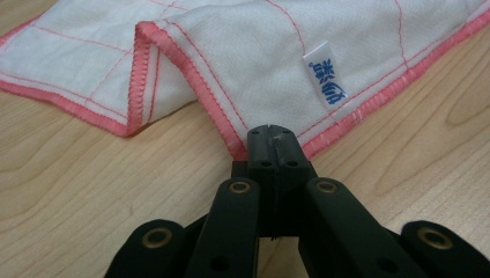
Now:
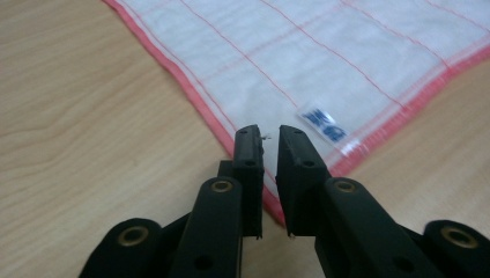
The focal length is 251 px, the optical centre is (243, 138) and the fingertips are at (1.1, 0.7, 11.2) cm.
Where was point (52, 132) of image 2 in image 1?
[26, 174]
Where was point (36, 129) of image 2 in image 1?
[6, 170]
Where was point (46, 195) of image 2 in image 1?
[22, 260]
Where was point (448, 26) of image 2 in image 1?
out of view
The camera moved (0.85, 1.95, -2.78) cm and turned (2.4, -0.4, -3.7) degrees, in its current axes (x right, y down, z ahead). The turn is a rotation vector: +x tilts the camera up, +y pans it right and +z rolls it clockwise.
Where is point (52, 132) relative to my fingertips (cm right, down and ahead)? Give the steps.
In image 1: (26, 174)
Lens distortion: small
Corrected for the turn = (26, 174) rotated by (-2.4, 0.4, 3.7) degrees = (26, 170)
Parallax in y = 170 - 132 = 38 px
Pixels from centre = 170 - 138 = 32 px
Depth = (focal length * move down - pixels from centre * move ahead) / parallax = (251 * 1.95 - 32 * (-2.78)) / 38 = (489.45 - (-88.96)) / 38 = 578.41 / 38 = 15.2 cm
Right of the camera = (x - centre x) * depth / focal length = (52 - 243) * 15.2 / 251 = -11.6 cm
Down from the camera = (y - centre y) * depth / focal length = (132 - 138) * 15.2 / 251 = -0.4 cm
From the fingertips = (right, down, depth) - fingertips = (-11.6, -0.4, 15.2) - (1.1, 0.7, 11.2) = (-12.7, -1.1, 4.0) cm
Between the fingers? no
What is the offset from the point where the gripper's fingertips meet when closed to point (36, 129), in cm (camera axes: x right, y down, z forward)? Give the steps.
In image 1: (6, 170)
Lens distortion: small
Corrected for the turn = (6, 170) rotated by (-2.4, 0.4, 3.7) degrees = (6, 165)
Parallax in y = 165 - 129 = 36 px
Pixels from centre = 165 - 138 = 27 px
Depth = (focal length * move down - pixels from centre * move ahead) / parallax = (251 * 1.95 - 27 * (-2.78)) / 36 = (489.45 - (-75.06)) / 36 = 564.51 / 36 = 15.7 cm
Right of the camera ≈ -13.1 cm
Down from the camera ≈ -0.6 cm
From the fingertips = (right, down, depth) - fingertips = (-13.1, -0.6, 15.7) - (1.1, 0.7, 11.2) = (-14.2, -1.3, 4.5) cm
Between the fingers? no
